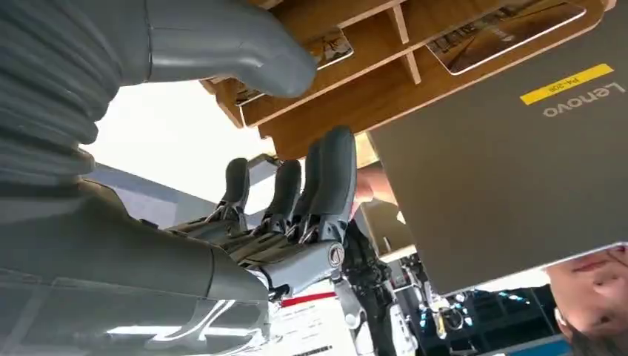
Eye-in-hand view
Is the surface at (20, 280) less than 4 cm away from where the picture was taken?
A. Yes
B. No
B.

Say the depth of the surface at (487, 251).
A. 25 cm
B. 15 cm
A.

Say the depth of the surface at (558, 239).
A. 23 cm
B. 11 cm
A.

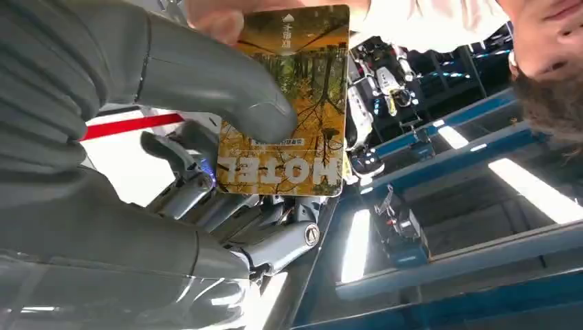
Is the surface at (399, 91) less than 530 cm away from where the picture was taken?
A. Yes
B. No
A.

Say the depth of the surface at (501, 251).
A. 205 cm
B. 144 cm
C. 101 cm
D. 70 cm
A.

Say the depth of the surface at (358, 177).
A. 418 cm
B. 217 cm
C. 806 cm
B.

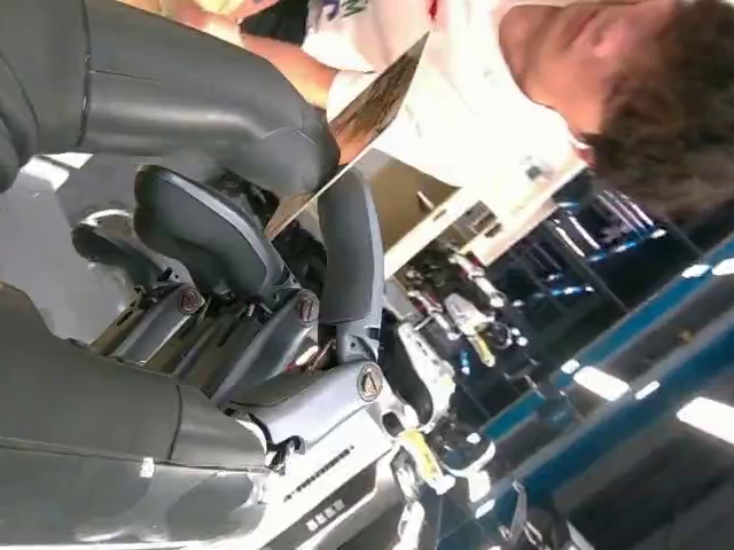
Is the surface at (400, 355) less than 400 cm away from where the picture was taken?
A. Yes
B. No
A.

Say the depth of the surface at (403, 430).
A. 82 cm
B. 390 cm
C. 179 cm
C.

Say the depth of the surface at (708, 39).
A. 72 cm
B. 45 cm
B.

